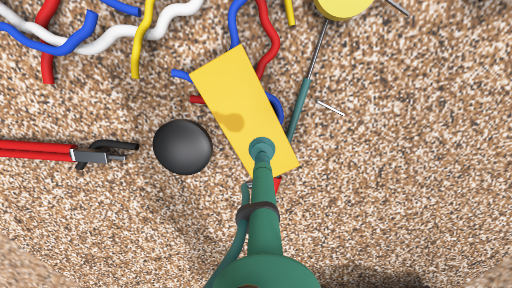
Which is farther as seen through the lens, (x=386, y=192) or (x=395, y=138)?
(x=386, y=192)

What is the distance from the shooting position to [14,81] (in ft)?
1.254

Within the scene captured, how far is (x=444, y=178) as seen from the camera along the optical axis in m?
0.430

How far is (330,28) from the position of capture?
1.117ft

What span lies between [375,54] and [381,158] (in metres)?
0.215

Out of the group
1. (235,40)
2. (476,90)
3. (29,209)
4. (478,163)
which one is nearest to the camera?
(235,40)

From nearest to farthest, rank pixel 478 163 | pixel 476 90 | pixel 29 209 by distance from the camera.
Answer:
pixel 476 90
pixel 478 163
pixel 29 209

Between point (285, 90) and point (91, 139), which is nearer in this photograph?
point (285, 90)

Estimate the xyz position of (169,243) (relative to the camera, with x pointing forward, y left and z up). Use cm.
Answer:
(50.9, 23.2, -26.6)

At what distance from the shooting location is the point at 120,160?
1.422ft

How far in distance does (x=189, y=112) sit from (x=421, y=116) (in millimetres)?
475

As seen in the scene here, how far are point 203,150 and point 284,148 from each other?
0.560 ft

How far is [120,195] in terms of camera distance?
464mm

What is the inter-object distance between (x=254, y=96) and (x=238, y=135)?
0.069 meters

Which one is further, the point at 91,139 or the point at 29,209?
the point at 29,209

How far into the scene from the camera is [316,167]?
428 mm

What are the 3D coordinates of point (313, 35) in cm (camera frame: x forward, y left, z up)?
(34.5, -10.4, 19.7)

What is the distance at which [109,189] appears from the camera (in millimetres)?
459

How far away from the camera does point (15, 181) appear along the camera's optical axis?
1.500 feet

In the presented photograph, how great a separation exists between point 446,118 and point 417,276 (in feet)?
1.467

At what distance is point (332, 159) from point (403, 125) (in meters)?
0.157

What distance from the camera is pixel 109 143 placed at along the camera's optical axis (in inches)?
15.92

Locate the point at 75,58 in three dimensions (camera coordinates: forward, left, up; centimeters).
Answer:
(36.6, 34.7, 16.4)
